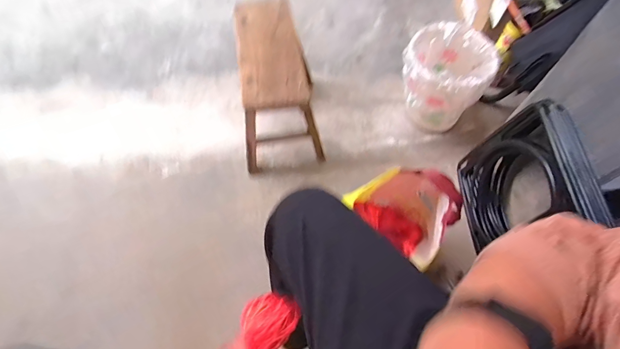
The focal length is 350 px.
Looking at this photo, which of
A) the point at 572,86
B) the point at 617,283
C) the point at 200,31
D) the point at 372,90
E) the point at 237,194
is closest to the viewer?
the point at 617,283

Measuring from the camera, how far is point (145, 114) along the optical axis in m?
1.092

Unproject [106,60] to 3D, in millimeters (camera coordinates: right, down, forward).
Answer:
(-651, -371, 1190)

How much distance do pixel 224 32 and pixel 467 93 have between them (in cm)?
82.8

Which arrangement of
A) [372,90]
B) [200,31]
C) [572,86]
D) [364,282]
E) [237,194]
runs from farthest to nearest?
[200,31] > [372,90] > [237,194] > [572,86] > [364,282]

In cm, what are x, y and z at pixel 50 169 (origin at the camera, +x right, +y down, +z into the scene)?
(-70.0, -1.3, 102.2)

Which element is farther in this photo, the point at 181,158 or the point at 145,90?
the point at 145,90

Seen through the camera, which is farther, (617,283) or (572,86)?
(572,86)

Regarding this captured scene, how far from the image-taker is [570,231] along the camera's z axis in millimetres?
249

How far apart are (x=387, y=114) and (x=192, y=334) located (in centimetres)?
78.4

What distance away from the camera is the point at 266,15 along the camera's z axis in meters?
0.851

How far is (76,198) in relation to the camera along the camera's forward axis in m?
0.979

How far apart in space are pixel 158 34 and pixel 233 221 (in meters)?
0.752

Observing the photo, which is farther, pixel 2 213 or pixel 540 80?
pixel 2 213

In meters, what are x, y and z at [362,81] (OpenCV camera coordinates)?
(0.171, -0.299, 1.101)

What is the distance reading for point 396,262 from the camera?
44.0 centimetres

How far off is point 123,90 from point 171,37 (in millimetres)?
249

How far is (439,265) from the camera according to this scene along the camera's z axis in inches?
32.10

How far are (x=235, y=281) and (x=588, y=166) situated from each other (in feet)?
2.601

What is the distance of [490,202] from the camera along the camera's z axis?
2.699 ft

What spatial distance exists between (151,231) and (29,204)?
1.110 feet

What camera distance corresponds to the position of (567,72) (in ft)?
2.080

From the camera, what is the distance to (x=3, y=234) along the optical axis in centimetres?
94.9
